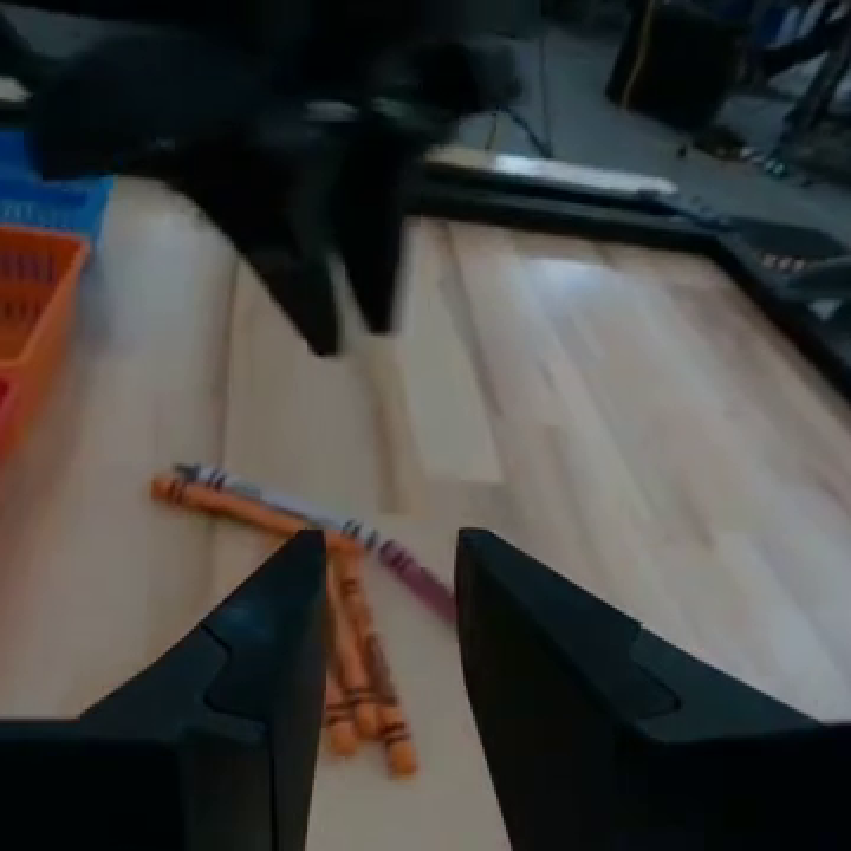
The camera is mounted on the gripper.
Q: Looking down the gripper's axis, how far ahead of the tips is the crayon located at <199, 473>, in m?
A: Approx. 0.205 m.
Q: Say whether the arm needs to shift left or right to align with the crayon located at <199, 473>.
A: From what I can see, left.
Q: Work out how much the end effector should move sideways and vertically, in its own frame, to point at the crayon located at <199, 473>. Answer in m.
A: It's 0.060 m left and 0.078 m down in the gripper's frame.
